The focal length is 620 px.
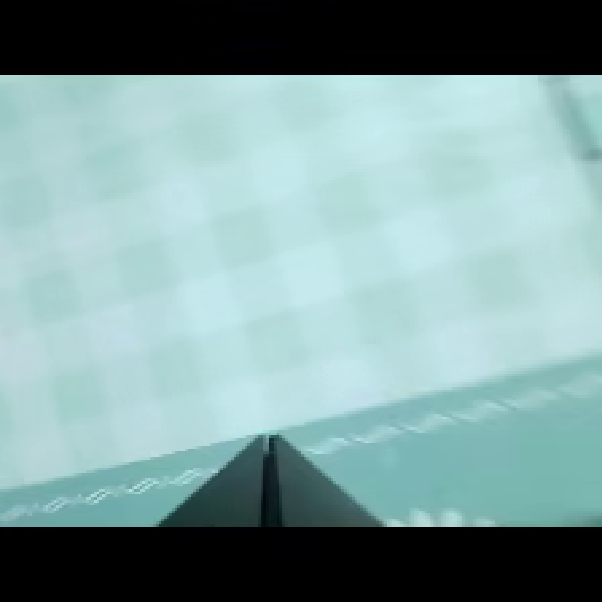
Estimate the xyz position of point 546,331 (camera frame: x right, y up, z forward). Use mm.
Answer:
(197, 2, 425)

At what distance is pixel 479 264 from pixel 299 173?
0.479ft

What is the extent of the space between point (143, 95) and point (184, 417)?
25.3 cm

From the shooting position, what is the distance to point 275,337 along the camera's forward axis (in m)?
0.458

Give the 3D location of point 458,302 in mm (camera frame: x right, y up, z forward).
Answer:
(139, 23, 435)

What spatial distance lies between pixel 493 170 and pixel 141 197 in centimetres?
26.1

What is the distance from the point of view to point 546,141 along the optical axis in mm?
430

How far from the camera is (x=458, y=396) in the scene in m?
0.433

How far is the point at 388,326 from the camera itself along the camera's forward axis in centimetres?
44.3

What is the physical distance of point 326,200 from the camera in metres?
0.454

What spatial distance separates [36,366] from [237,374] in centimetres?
16.2

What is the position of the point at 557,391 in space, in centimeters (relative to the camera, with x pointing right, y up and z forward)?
(20.3, -3.9, 42.2)

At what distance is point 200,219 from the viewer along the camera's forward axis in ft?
1.548

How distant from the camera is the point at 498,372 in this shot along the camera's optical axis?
429 mm

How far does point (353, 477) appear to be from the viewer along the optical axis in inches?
17.44

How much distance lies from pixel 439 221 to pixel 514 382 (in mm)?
125

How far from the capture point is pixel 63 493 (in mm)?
479

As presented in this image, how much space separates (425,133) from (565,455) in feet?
0.804
